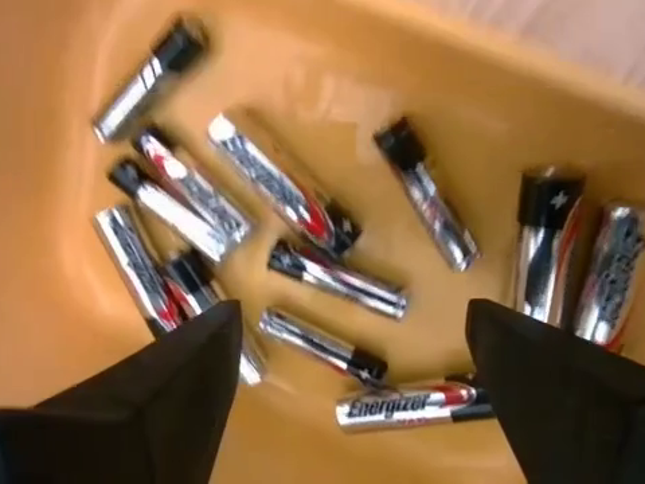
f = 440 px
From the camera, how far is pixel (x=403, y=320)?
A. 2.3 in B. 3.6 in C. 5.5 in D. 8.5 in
C. 5.5 in
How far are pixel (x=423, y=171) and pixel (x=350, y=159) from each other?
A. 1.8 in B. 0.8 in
B. 0.8 in
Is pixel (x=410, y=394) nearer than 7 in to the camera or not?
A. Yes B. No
A. Yes
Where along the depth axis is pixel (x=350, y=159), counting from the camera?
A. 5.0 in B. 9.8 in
A. 5.0 in
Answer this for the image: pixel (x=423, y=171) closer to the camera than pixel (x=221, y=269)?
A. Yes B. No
A. Yes
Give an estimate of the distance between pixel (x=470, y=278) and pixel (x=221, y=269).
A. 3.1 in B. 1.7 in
A. 3.1 in
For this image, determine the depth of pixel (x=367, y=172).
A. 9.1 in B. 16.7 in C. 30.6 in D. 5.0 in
D. 5.0 in
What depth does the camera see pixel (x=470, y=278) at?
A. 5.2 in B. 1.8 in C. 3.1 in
A. 5.2 in
